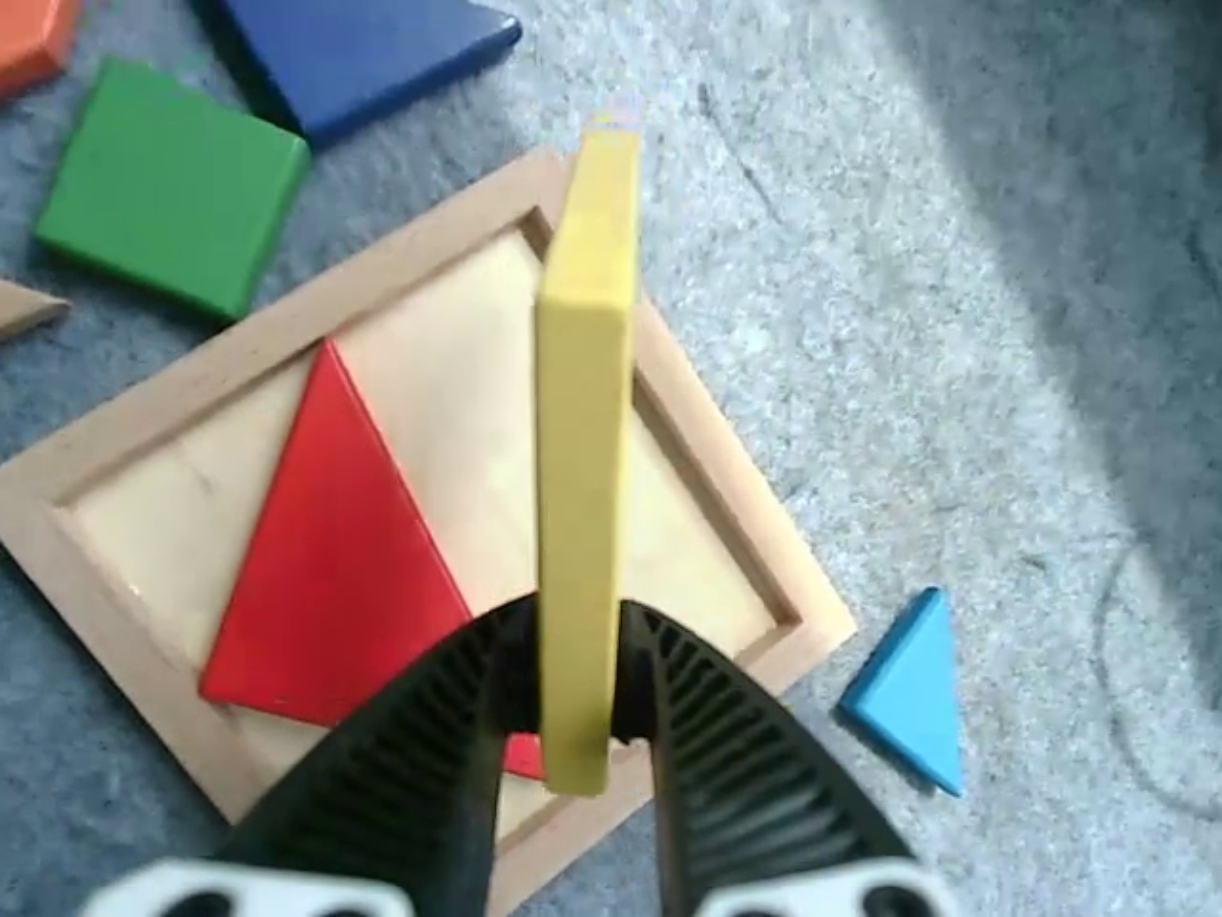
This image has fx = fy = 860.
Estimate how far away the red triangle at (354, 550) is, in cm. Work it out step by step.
Physical size ≈ 3.8 cm
Edges: (259, 516), (459, 588)
Apparent size = √((459 − 259)² + (588 − 516)²) = 213 px
Depth = focal length × physical size / apparent size = 860 × 3.8 / 213 = 15.3 cm
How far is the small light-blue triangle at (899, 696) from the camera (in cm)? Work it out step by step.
Physical size ≈ 2.7 cm
Edges: (837, 703), (955, 690)
Apparent size = √((955 − 837)² + (703 − 690)²) = 119 px
Depth = focal length × physical size / apparent size = 860 × 2.7 / 119 = 19.5 cm
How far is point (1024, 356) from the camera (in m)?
0.211
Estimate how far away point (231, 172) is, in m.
0.153
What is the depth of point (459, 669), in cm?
10.6
